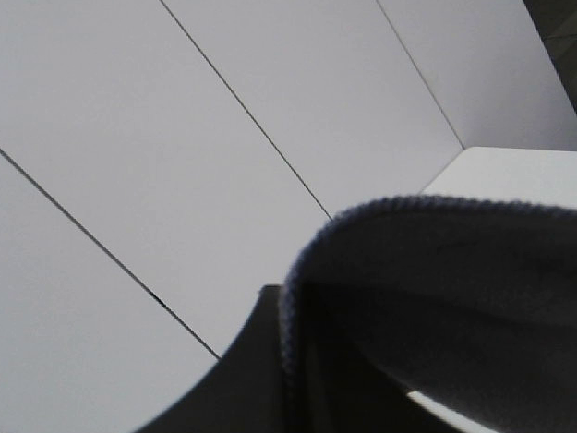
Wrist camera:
<question>hey which is further back, the spot at (88,98) or the spot at (390,184)</question>
<answer>spot at (390,184)</answer>
<question>Distance, the spot at (266,270) to the spot at (243,264) in centimetres? Leave out the unit.</question>
<answer>5.9</answer>
<question>Can you tell how far the spot at (243,264) is from the camera in centimetres? Leave out the unit.</question>
<answer>102.5</answer>
<question>Okay, the spot at (46,218) versus the spot at (266,270): which one's closer to the camera?</question>
<answer>spot at (46,218)</answer>
